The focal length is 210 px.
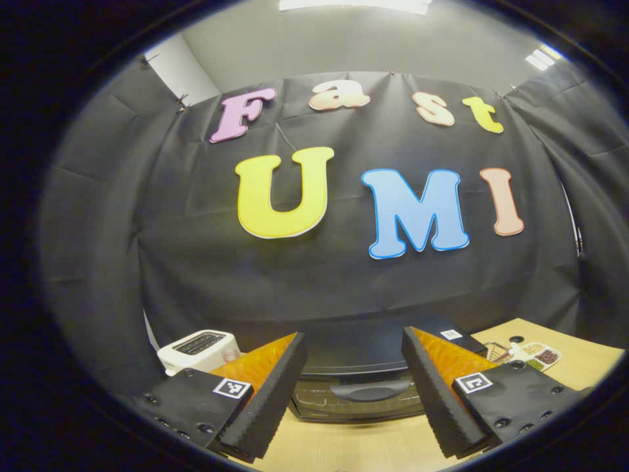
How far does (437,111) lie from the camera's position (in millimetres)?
665

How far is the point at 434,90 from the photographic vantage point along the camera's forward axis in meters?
0.681

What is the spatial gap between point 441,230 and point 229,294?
74.2 cm

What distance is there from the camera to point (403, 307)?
1.894ft

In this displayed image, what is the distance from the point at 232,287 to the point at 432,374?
663 millimetres

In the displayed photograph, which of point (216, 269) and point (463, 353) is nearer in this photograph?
point (463, 353)

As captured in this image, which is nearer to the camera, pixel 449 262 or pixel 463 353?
pixel 463 353

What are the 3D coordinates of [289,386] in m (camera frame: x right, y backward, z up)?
(-0.019, -0.091, -0.098)

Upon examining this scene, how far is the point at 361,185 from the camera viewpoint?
2.111 feet

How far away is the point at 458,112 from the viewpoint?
0.662 meters

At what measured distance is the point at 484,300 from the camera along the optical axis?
53.9 centimetres

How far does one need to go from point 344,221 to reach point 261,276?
32.1 cm

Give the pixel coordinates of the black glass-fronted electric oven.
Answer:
(356, 387)

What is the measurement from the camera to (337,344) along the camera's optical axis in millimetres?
358

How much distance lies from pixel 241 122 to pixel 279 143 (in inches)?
11.39

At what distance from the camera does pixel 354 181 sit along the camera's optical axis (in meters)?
0.646

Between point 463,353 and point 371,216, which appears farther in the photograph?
point 371,216

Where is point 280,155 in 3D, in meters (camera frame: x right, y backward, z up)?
(-0.129, -0.695, 0.323)
